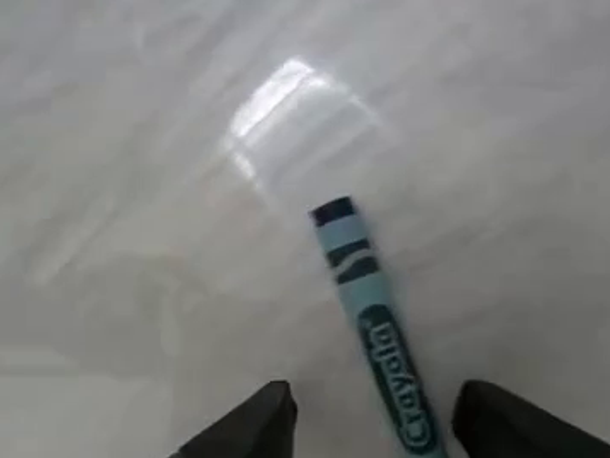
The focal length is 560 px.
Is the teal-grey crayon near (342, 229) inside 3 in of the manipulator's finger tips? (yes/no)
Yes.

